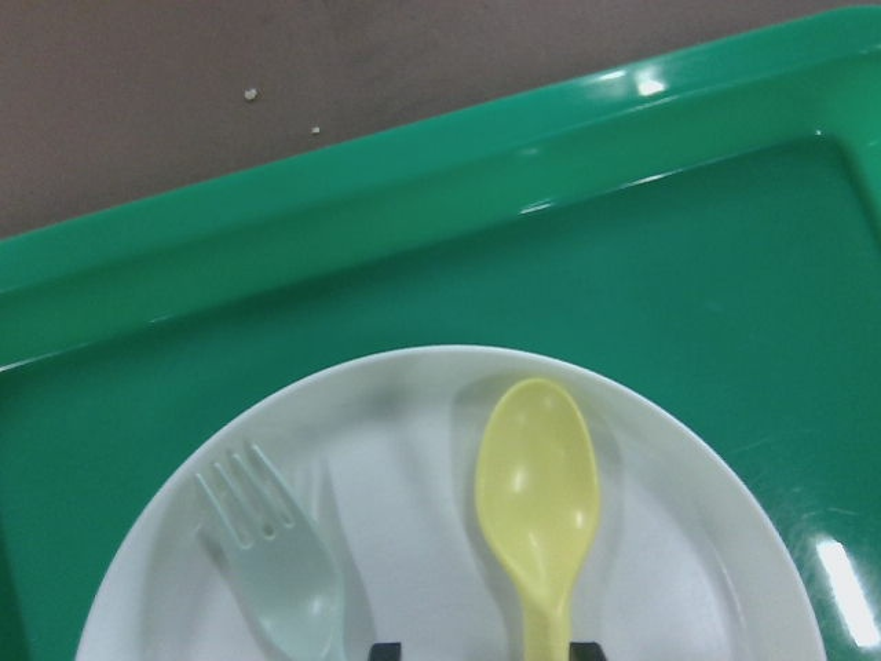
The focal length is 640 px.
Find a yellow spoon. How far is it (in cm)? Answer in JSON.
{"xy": [537, 485], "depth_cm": 17.4}
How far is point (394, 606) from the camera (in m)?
0.176
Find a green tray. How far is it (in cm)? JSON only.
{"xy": [655, 223], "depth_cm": 19.8}
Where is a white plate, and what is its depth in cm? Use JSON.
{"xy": [690, 577], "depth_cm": 17.8}
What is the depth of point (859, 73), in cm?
18.2
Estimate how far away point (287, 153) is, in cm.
19.9
